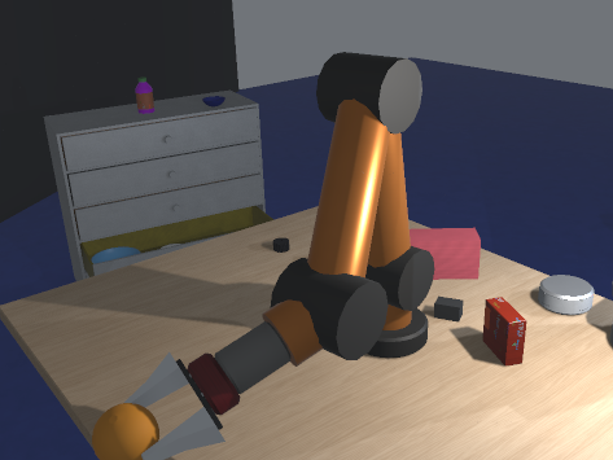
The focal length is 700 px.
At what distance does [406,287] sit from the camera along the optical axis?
1011mm

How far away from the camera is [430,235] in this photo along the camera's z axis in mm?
1279

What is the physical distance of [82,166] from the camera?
2452 mm

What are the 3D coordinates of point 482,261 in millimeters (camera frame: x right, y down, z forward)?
(336, 59, 1345)

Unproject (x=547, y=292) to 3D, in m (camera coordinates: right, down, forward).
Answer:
(0.395, 0.102, 1.156)

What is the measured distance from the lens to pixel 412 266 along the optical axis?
3.313 ft

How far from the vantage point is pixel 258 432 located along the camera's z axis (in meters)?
0.908

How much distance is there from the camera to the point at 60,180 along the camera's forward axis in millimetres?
2588

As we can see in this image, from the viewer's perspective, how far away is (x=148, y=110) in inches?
102.82

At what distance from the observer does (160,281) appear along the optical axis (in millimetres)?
1313

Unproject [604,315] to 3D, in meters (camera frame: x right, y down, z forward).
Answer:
(0.483, 0.139, 1.146)

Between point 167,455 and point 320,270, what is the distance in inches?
10.25

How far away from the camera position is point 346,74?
88.8cm

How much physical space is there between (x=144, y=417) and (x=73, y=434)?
54.32 inches
